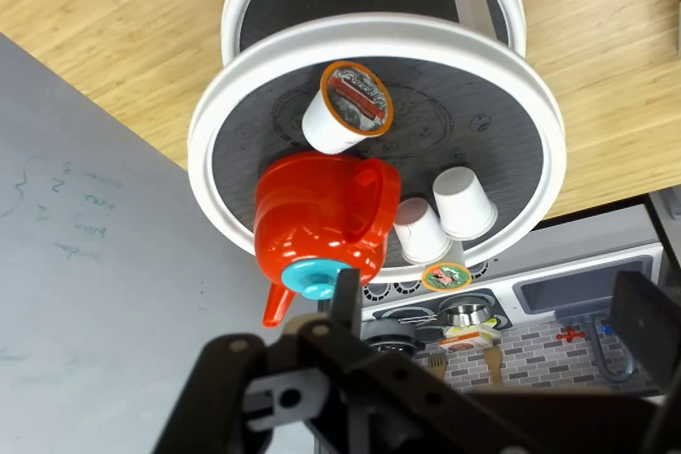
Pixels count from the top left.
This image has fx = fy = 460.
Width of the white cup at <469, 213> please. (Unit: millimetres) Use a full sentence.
To fit around the white cup at <469, 213>, the fingers should spread 41 mm.
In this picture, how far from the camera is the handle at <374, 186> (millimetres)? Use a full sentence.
The handle at <374, 186> lies at roughly 314 mm from the camera.
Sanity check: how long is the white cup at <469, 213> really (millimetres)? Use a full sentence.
End to end, the white cup at <469, 213> spans about 60 mm.
